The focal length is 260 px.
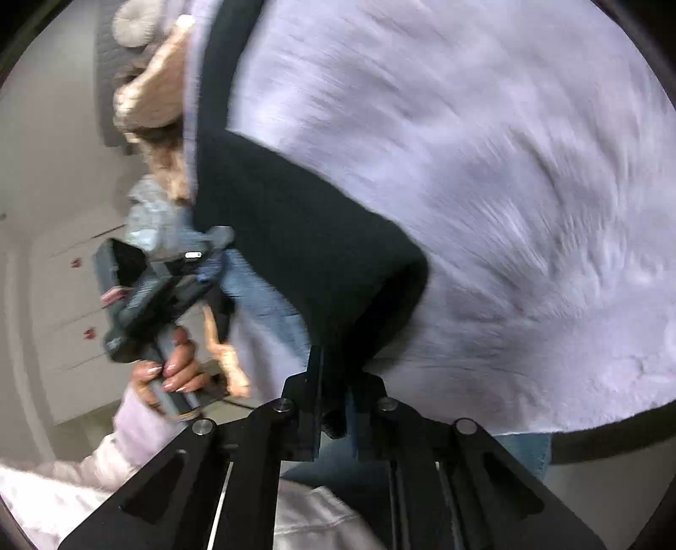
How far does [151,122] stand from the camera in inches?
13.29

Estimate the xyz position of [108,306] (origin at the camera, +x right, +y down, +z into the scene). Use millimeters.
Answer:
(-192, 15, 163)

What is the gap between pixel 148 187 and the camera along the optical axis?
0.773m

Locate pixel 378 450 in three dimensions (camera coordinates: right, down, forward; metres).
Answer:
(0.015, 0.050, 0.068)

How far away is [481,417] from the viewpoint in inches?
5.22

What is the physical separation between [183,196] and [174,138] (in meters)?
0.163

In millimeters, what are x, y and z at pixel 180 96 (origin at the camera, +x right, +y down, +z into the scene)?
(-271, -347, 310)

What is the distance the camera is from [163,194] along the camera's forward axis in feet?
2.413

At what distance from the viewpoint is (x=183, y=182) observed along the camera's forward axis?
559mm

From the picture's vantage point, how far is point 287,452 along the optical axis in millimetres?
68

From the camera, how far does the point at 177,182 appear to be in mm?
563

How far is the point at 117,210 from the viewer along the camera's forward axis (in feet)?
5.439

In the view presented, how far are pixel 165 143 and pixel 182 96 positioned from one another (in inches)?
8.38

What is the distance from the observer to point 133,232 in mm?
715
